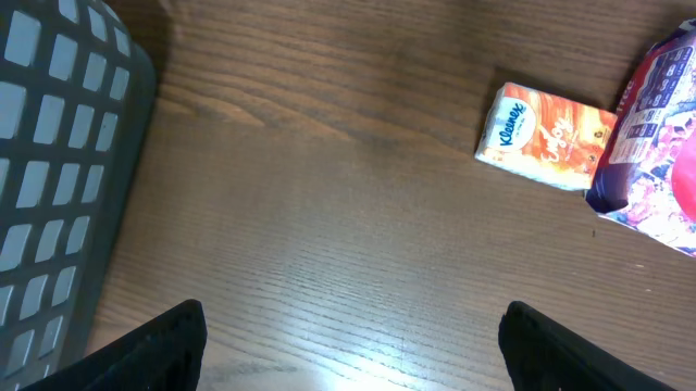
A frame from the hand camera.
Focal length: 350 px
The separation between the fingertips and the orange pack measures 0.201 metres.
